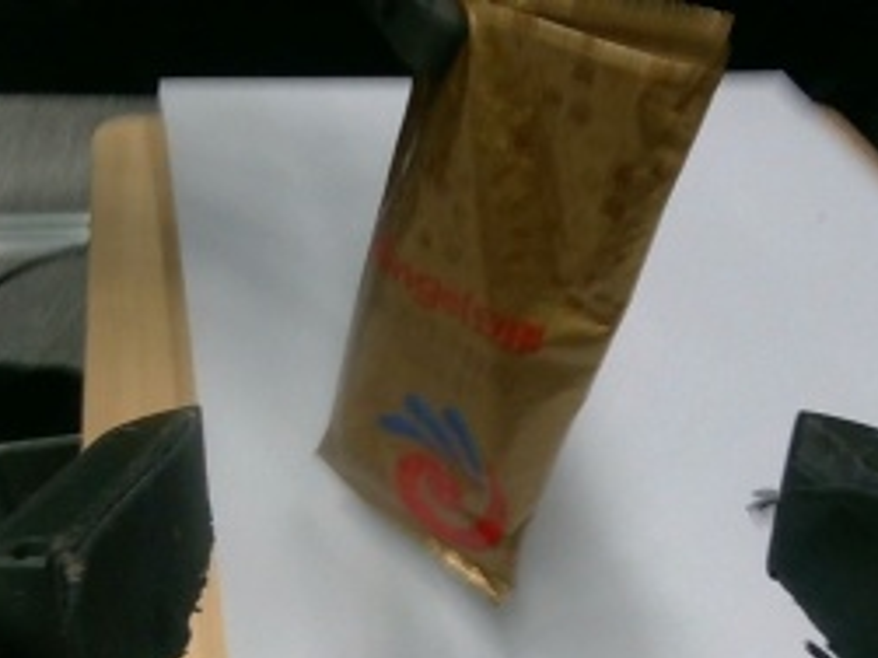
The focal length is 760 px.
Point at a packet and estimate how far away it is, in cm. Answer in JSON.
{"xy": [547, 134], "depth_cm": 18.2}
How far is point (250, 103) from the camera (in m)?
0.514
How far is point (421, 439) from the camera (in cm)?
25.4
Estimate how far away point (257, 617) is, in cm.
29.7
